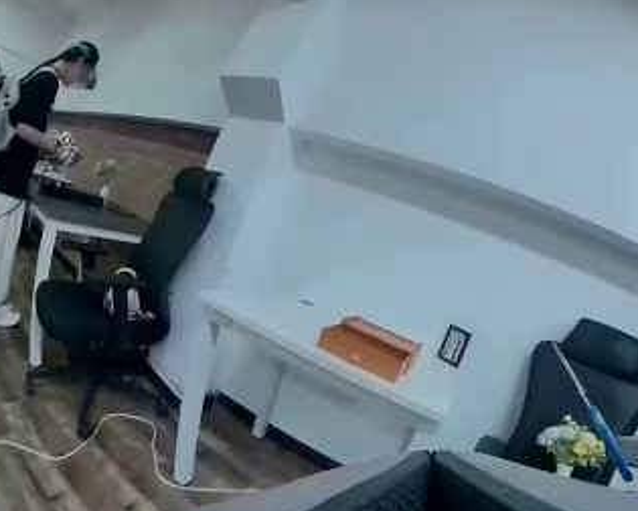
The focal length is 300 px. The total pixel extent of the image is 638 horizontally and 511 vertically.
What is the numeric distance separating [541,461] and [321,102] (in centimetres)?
197.4

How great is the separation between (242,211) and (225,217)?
112 mm

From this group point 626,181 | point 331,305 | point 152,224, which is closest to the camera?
point 626,181

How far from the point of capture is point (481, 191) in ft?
4.08

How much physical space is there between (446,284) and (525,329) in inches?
16.43

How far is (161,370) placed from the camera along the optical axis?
1.81m

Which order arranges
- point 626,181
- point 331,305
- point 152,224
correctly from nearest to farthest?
1. point 626,181
2. point 331,305
3. point 152,224

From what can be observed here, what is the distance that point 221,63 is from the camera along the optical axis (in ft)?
7.22

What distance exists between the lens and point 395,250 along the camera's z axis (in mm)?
1436

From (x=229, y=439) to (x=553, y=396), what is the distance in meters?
1.62

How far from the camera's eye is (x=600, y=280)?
3.117 ft

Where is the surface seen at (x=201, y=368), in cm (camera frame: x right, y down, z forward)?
(-44.0, 38.6, 110.0)

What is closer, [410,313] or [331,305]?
[410,313]

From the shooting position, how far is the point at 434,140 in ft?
4.14

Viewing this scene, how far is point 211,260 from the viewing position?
170.5cm

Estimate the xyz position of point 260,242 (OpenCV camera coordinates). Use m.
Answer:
(-0.322, -0.073, 1.772)

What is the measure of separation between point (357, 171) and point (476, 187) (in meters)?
0.63

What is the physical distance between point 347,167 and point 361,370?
1154 mm

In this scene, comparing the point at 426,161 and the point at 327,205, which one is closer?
the point at 426,161

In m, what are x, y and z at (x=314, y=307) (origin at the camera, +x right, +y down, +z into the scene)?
(-0.024, 0.242, 1.471)

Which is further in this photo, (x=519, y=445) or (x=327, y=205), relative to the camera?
(x=327, y=205)

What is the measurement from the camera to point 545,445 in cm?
77.0

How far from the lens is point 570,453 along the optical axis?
67.3 centimetres
